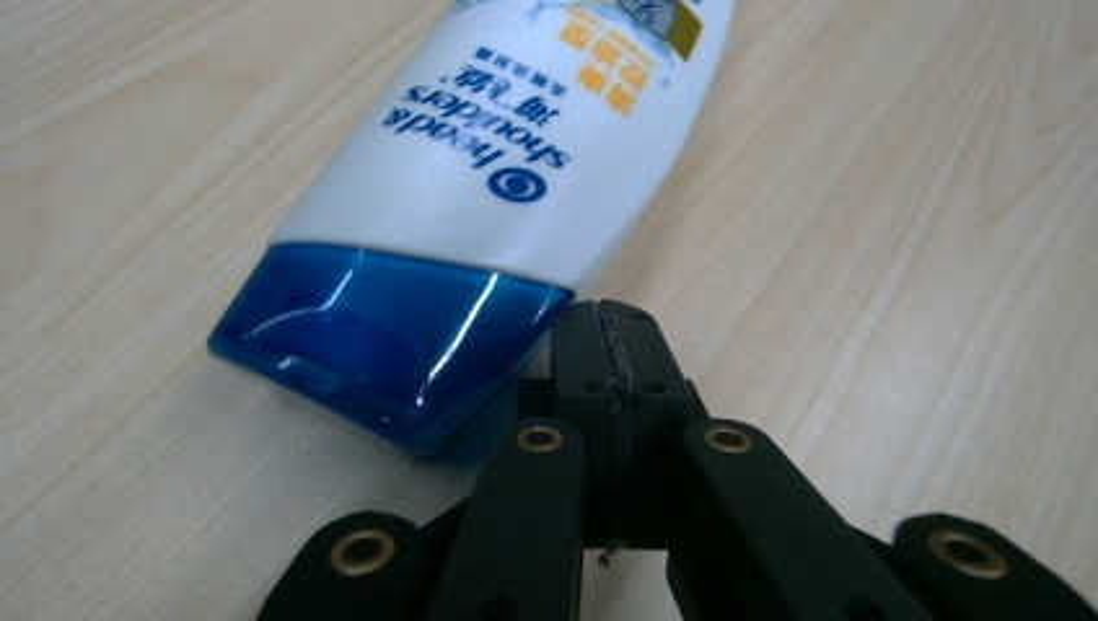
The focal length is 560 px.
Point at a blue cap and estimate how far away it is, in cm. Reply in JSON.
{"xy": [394, 335], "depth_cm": 9.6}
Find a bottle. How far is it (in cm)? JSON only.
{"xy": [467, 213], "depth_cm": 10.2}
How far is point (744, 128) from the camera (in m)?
0.153
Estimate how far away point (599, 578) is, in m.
0.093
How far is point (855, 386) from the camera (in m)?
0.128
